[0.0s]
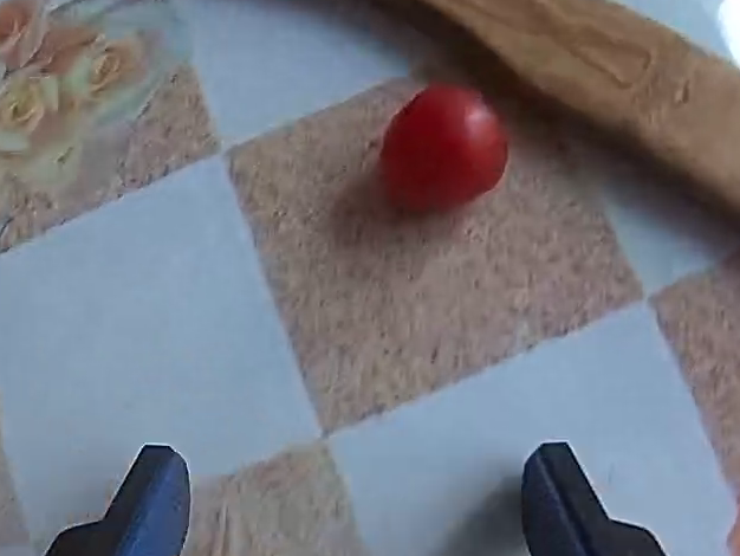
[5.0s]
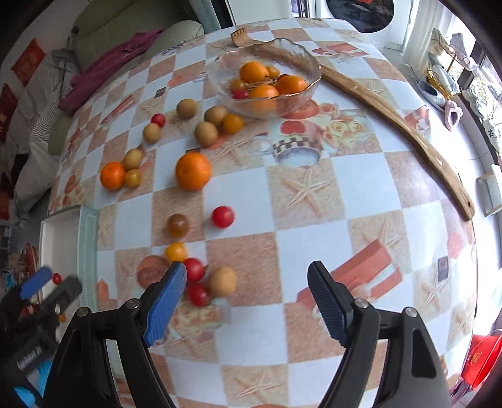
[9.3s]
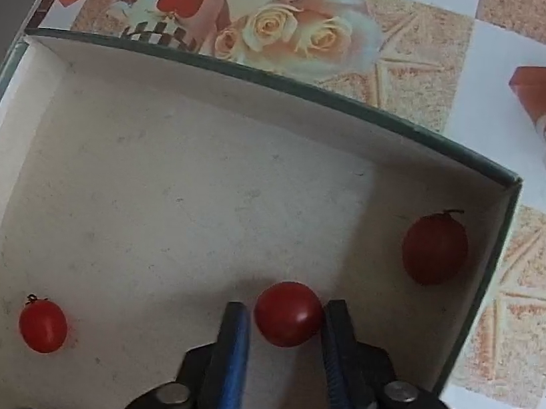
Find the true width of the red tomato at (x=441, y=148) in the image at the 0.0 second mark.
25 mm

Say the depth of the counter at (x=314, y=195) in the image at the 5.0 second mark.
167 mm

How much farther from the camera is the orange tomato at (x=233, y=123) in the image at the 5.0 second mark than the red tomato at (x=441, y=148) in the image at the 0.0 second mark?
61 mm

